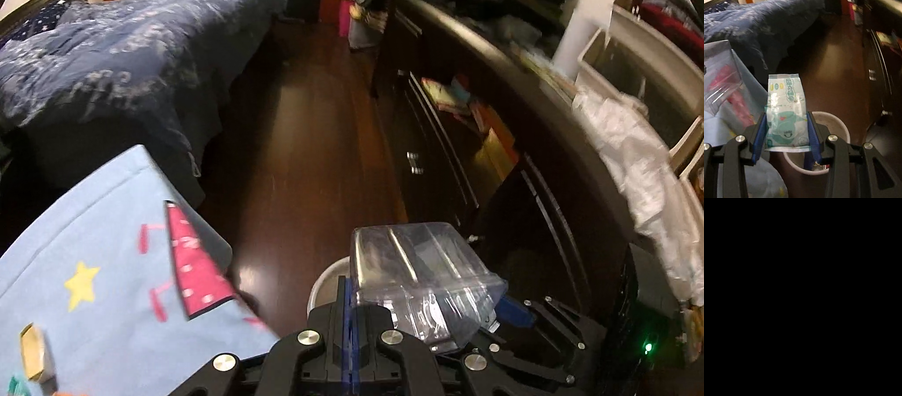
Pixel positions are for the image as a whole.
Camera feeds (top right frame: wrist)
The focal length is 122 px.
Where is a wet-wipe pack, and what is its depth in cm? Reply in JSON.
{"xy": [786, 113], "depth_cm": 11.7}
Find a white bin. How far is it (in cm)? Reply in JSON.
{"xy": [834, 125], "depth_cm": 40.8}
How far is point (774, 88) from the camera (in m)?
0.14
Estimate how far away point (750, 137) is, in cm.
8.3
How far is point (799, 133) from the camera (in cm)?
10.5
